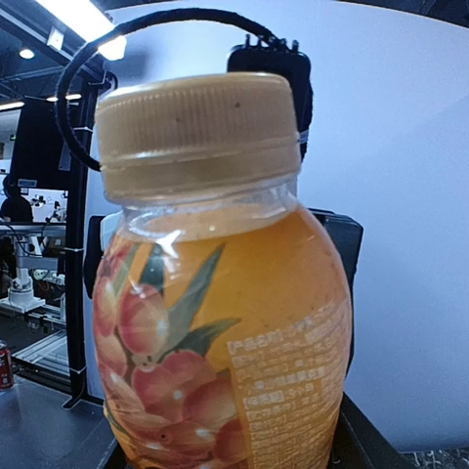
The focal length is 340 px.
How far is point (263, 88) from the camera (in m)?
0.064
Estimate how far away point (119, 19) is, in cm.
57.5
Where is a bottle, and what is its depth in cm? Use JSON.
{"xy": [223, 308], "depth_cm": 6.1}
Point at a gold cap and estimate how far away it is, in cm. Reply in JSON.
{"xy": [195, 134], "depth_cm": 6.1}
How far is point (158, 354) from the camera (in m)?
0.062
